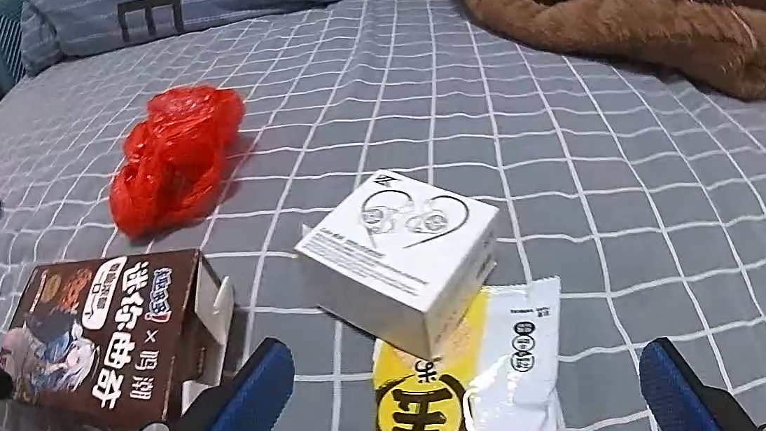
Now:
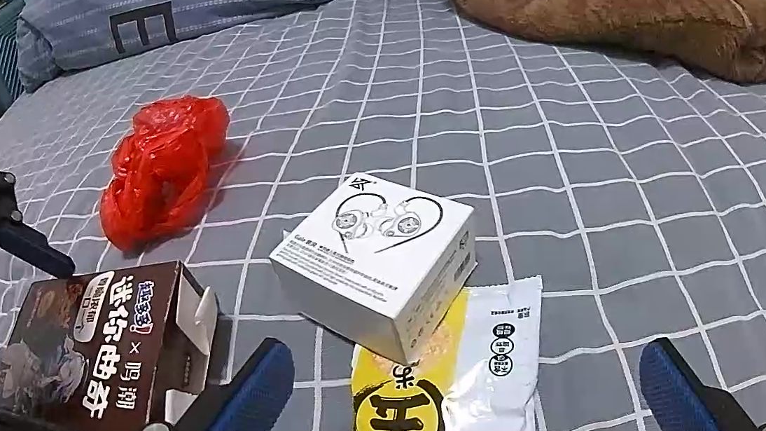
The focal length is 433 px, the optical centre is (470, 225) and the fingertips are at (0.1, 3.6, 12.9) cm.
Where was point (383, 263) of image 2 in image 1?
[412, 258]
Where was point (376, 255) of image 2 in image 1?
[404, 250]
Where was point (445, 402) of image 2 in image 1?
[468, 397]
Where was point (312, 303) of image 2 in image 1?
[333, 297]
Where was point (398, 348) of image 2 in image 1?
[423, 342]
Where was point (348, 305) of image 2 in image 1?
[377, 299]
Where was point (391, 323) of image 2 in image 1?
[421, 317]
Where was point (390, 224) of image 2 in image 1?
[417, 221]
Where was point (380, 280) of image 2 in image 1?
[410, 275]
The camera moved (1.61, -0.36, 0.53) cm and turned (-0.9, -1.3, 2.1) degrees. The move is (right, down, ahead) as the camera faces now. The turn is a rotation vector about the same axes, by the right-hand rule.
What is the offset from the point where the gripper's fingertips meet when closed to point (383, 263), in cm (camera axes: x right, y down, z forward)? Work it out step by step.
Same point in image 1: (412, 258)
Lens distortion: small
Corrected for the turn = (412, 258) rotated by (0.9, 1.3, -2.1) degrees = (423, 253)
Parallax in x = 423 - 383 = 40 px
Pixels from centre = 423 - 470 = -47 px
Depth = (focal length * move right - pixels from centre * move ahead) / parallax = (433 * 1.61 - (-47) * 0.53) / 40 = (697.13 - (-24.91)) / 40 = 722.04 / 40 = 18.1 cm
Right of the camera = (x - centre x) * depth / focal length = (383 - 470) * 18.1 / 433 = -3.6 cm
Down from the camera = (y - centre y) * depth / focal length = (263 - 225) * 18.1 / 433 = 1.6 cm
Offset = (right, down, depth) - fingertips = (-3.6, 1.6, 18.1) - (0.1, 3.6, 12.9) = (-3.7, -2.0, 5.2) cm
Between the fingers? no
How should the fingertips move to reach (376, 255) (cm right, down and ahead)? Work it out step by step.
Same point in image 1: (404, 250)
Lens distortion: small
Corrected for the turn = (404, 250) rotated by (0.9, 1.3, -2.1) degrees = (415, 245)
Parallax in x = 415 - 376 = 39 px
Pixels from centre = 415 - 470 = -55 px
Depth = (focal length * move right - pixels from centre * move ahead) / parallax = (433 * 1.61 - (-55) * 0.53) / 39 = (697.13 - (-29.15)) / 39 = 726.28 / 39 = 18.6 cm
Right of the camera = (x - centre x) * depth / focal length = (376 - 470) * 18.6 / 433 = -4.0 cm
Down from the camera = (y - centre y) * depth / focal length = (255 - 225) * 18.6 / 433 = 1.3 cm
Offset = (right, down, depth) - fingertips = (-4.0, 1.3, 18.6) - (0.1, 3.6, 12.9) = (-4.1, -2.3, 5.7) cm
Between the fingers? no
